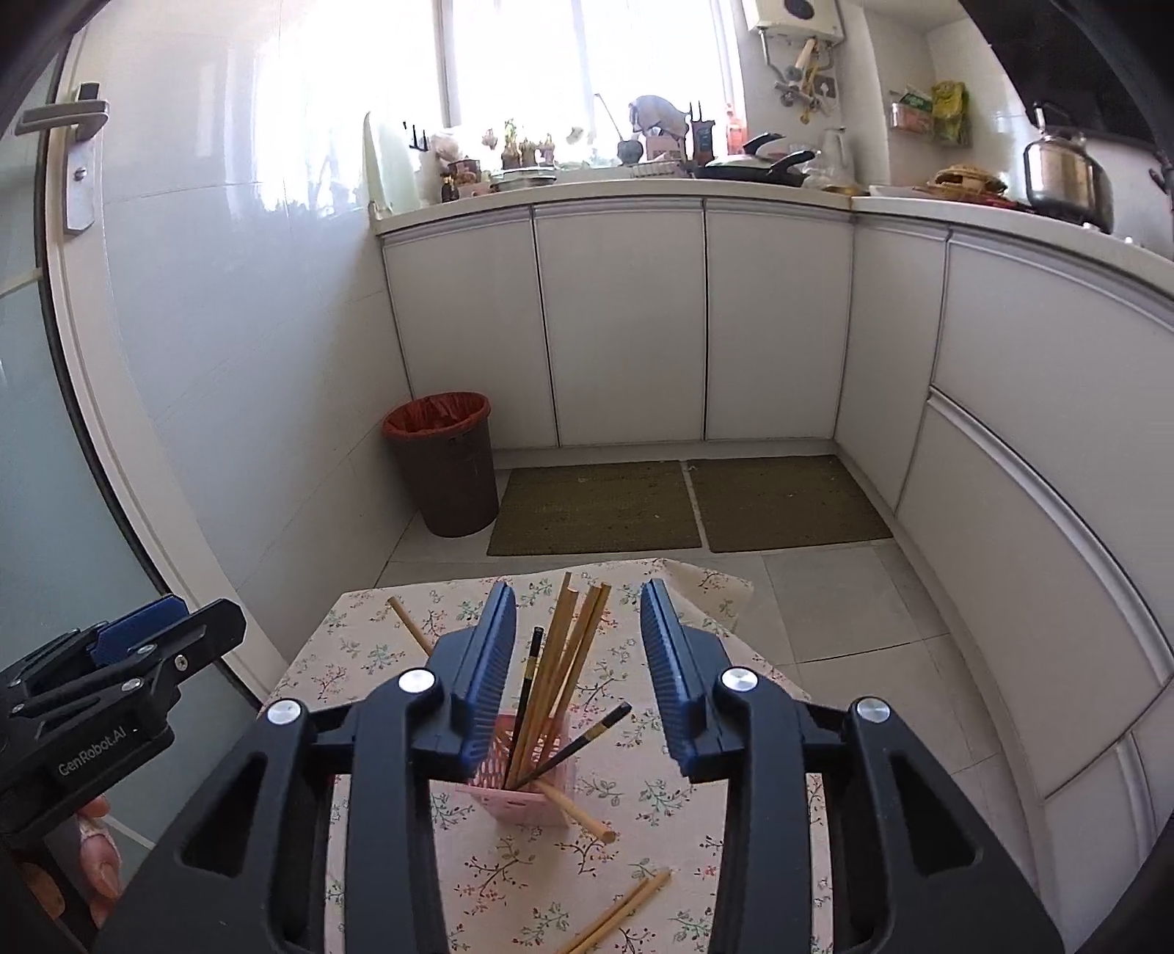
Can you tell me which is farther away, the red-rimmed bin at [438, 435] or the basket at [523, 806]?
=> red-rimmed bin
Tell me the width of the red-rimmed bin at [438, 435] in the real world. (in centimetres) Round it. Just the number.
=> 22
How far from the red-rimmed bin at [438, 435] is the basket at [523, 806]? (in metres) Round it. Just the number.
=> 0.79
